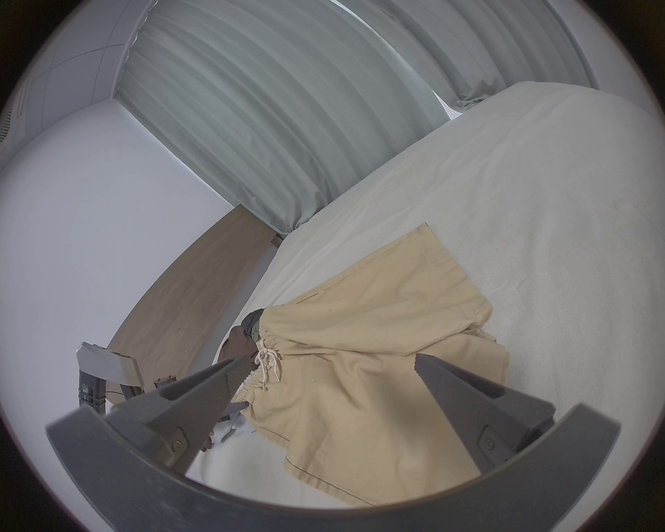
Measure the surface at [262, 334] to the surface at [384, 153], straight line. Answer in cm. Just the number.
109.4
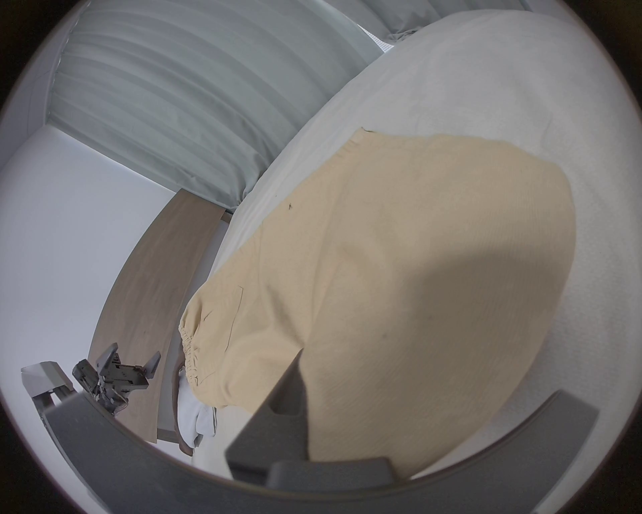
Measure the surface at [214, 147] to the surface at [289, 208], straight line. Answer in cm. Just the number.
109.0
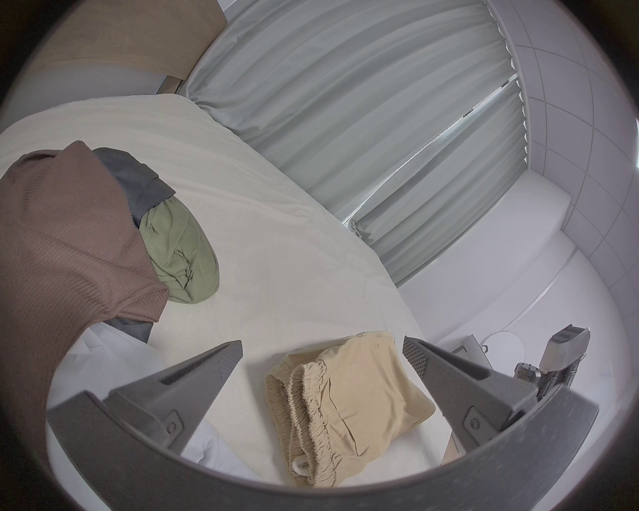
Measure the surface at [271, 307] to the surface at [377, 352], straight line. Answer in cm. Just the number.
28.6
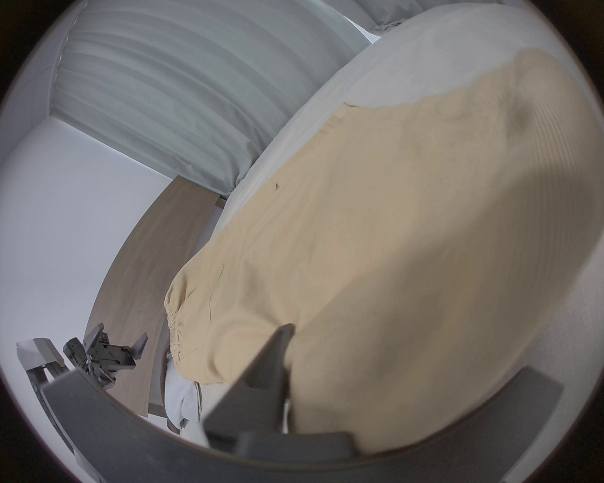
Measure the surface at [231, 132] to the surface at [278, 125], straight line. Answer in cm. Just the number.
30.1
